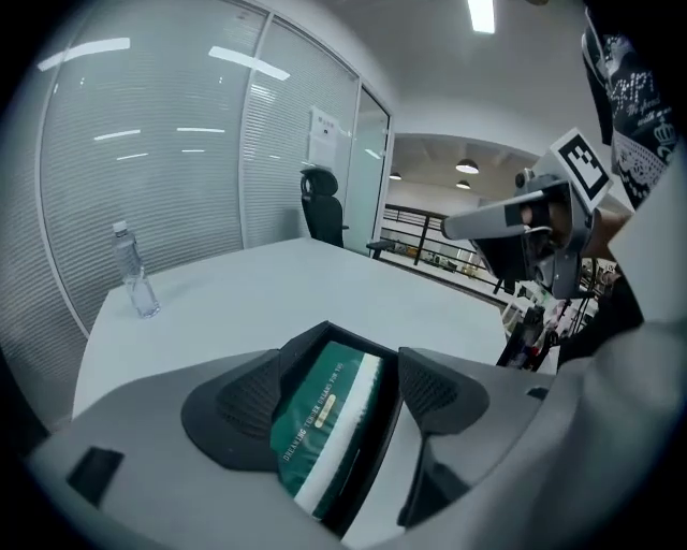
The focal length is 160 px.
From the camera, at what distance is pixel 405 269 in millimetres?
2548

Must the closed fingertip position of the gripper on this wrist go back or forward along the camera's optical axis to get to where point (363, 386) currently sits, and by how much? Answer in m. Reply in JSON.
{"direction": "forward", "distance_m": 0.032}

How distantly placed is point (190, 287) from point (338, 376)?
0.513m

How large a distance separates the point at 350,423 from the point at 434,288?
534 mm

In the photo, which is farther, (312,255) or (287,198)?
(287,198)

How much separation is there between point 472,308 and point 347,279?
42.1cm

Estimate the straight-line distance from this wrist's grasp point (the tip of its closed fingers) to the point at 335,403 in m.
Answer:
0.067

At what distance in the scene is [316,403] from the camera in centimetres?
12.2

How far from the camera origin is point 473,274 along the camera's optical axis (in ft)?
7.903

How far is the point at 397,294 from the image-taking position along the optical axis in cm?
47.1

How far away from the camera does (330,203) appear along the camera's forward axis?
0.826m

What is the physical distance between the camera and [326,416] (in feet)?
0.370

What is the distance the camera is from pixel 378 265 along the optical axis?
0.659m

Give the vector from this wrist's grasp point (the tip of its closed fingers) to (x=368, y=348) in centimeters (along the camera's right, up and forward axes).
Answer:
(2.8, -4.1, 8.3)

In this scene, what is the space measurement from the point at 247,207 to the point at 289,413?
1.064 meters

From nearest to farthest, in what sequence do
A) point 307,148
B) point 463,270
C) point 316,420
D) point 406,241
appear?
point 316,420 < point 307,148 < point 463,270 < point 406,241

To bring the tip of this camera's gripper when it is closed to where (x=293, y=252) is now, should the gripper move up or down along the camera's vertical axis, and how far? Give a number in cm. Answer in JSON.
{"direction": "up", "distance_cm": 14.8}

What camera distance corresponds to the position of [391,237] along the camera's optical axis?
3227mm

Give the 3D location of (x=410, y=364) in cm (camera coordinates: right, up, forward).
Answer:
(3.7, -4.8, 7.4)

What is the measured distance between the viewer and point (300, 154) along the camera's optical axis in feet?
3.288

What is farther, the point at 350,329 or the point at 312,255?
the point at 312,255

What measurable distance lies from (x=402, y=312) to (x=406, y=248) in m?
2.929

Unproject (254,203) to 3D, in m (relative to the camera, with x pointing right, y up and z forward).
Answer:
(-0.536, 0.442, 0.900)

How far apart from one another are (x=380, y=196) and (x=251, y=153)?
6.305ft

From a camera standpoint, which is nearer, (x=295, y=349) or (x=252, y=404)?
(x=252, y=404)

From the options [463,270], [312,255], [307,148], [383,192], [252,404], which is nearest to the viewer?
[252,404]

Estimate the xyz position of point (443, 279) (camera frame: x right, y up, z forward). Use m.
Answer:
(1.585, -0.090, 2.241)
